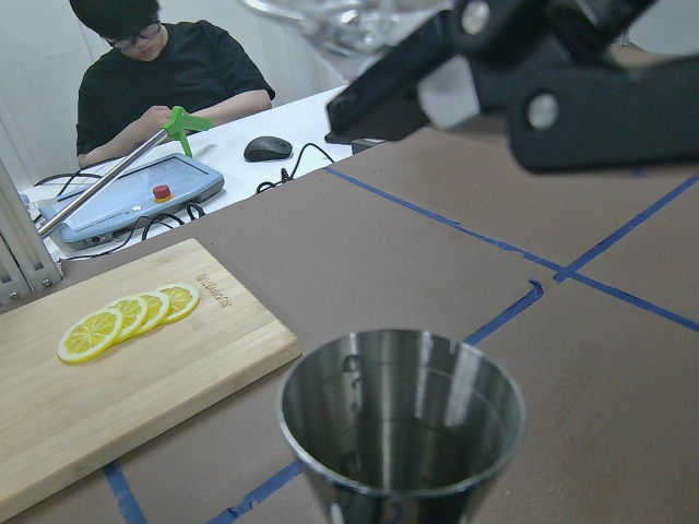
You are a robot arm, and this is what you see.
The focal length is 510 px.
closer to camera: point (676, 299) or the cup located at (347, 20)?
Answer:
cup located at (347, 20)
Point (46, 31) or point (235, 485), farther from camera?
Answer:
point (46, 31)
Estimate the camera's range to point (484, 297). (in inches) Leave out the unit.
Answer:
17.9
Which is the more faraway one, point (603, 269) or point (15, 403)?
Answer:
point (603, 269)
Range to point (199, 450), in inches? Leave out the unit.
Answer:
13.9
